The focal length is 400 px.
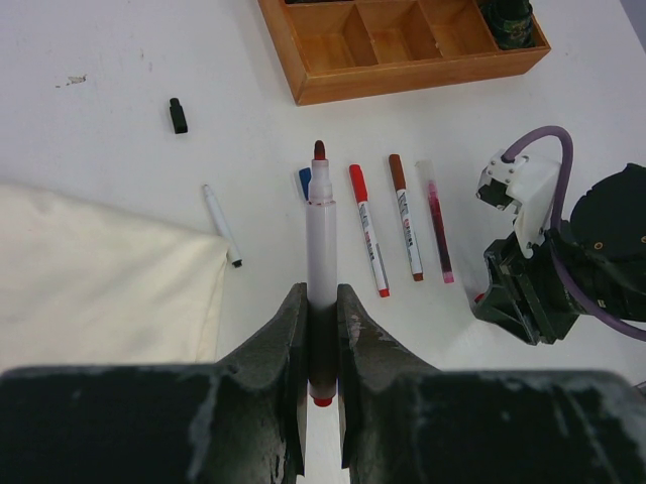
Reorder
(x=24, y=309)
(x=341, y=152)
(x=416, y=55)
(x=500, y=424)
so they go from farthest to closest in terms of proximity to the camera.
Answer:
(x=416, y=55) → (x=341, y=152) → (x=24, y=309) → (x=500, y=424)

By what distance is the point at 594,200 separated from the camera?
0.736 feet

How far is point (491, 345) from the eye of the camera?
1.349 ft

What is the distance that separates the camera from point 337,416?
34.8 cm

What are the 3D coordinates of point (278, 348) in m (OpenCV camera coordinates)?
(-0.011, 0.024, 0.087)

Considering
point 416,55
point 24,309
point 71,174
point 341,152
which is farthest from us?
point 416,55

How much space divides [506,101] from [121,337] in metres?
0.52

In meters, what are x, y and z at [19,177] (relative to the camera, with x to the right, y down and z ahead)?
(-0.259, -0.053, 0.326)

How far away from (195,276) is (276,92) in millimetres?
218

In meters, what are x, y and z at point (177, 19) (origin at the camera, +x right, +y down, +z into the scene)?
(-0.161, -0.235, 0.412)

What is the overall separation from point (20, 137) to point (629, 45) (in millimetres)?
851

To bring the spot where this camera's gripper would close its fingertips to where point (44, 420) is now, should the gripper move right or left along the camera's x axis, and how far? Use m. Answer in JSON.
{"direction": "left", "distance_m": 0.021}

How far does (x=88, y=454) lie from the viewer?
0.03 meters

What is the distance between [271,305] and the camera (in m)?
0.36

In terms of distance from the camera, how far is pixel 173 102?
37.4 cm

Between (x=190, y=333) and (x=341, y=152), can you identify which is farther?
(x=341, y=152)

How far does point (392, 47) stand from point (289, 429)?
0.50 metres

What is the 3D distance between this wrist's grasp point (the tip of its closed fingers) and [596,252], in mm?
165

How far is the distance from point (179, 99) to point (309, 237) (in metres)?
0.34

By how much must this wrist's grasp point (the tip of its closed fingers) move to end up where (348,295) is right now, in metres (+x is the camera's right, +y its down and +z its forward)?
(0.009, -0.001, -0.021)

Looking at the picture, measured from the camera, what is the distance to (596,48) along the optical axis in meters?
0.61

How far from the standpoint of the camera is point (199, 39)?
1.356 feet

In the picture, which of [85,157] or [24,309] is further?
[85,157]

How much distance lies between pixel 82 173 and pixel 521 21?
0.51 metres

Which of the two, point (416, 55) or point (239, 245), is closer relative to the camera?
point (239, 245)

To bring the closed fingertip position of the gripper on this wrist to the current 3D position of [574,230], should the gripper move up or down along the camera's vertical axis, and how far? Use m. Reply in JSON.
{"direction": "up", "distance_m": 0.026}

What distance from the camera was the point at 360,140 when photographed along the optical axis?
1.429 feet
